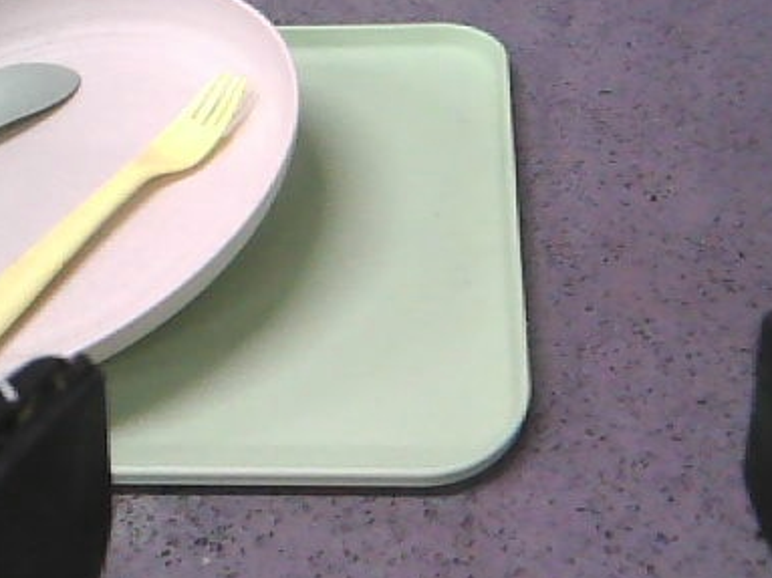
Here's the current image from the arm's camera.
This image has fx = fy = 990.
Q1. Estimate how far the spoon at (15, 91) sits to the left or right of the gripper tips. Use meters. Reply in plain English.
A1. The lateral move that lines the hand up with the spoon at (15, 91) is 0.185 meters to the left.

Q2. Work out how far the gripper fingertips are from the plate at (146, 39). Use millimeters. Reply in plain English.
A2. Right now, the plate at (146, 39) is 387 millimeters from the gripper tips.

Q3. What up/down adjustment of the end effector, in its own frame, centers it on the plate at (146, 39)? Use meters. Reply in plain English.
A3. In the gripper's own frame, the vertical correction needed to align with the plate at (146, 39) is 0.047 meters down.

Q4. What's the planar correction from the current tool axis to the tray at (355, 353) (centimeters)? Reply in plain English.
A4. To center the tray at (355, 353) on the tool axis, the gripper moves 2.0 centimeters to the left and 11.9 centimeters down.

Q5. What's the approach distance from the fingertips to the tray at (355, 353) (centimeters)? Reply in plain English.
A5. The tray at (355, 353) lies ahead of the gripper tips, along the gripper axis, by 20.2 centimeters.

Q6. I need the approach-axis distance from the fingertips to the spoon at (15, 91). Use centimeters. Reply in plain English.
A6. For the fingertips to be even with the spoon at (15, 91), the arm must advance 34.6 centimeters.

